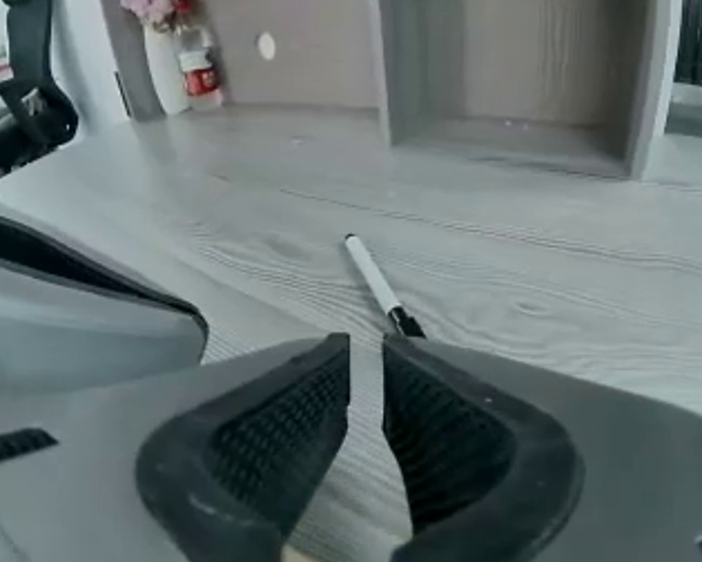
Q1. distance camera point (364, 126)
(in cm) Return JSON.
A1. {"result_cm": 40.1}

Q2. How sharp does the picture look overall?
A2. Somewhat soft and slightly blurry

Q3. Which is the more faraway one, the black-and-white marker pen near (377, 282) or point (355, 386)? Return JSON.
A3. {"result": "black-and-white marker pen near (377, 282)"}

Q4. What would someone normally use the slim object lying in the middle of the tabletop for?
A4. It is normally used for writing or drawing.

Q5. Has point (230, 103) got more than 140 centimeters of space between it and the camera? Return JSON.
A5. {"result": false}

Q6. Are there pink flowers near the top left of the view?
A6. Yes, there are some pink flowers near the top left.

